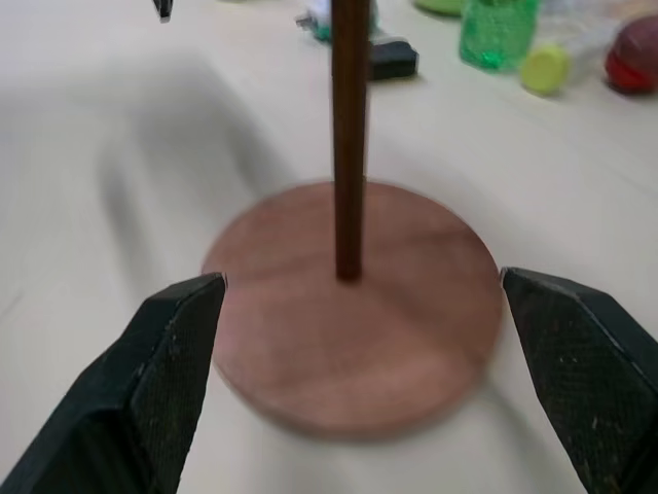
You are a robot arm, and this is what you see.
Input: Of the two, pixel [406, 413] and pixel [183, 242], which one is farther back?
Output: I think pixel [183, 242].
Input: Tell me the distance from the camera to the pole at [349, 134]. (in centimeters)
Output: About 13.4cm.
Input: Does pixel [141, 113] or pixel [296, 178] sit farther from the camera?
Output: That would be pixel [141, 113].
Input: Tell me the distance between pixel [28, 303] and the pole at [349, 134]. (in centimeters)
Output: I get 17.5cm.
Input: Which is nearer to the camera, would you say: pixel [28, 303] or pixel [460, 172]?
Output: pixel [28, 303]
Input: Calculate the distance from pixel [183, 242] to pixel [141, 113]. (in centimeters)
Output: About 14.8cm apart.
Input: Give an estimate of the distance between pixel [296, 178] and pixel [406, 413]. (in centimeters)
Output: I get 15.5cm.
